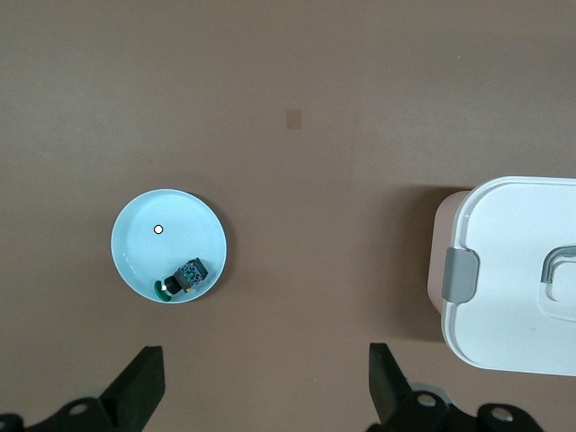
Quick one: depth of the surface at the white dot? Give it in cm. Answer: Roughly 56.2 centimetres from the viewpoint.
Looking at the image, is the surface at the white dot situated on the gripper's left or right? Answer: The answer is left.
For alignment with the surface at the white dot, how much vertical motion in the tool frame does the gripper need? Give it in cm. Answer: A correction of 1.1 centimetres up.
